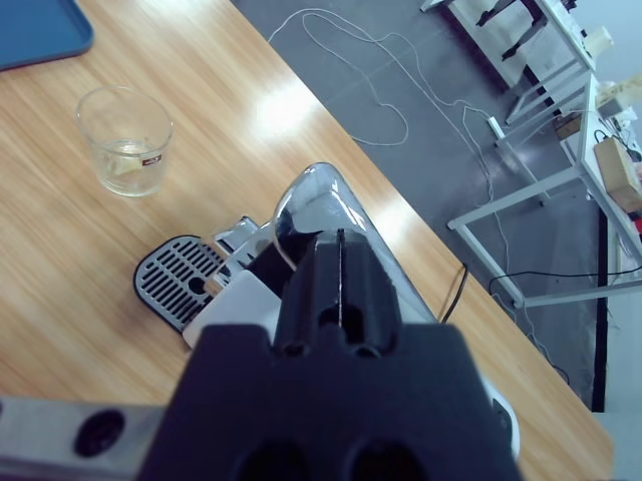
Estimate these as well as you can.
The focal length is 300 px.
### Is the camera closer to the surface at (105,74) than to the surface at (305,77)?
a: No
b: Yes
b: Yes

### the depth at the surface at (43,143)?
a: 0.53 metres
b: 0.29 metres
b: 0.29 metres

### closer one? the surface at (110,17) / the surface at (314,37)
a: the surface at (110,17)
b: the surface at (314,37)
a: the surface at (110,17)

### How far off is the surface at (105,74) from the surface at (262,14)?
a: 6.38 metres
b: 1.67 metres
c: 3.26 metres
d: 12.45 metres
b: 1.67 metres

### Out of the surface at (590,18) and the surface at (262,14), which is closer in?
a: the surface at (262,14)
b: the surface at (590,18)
a: the surface at (262,14)

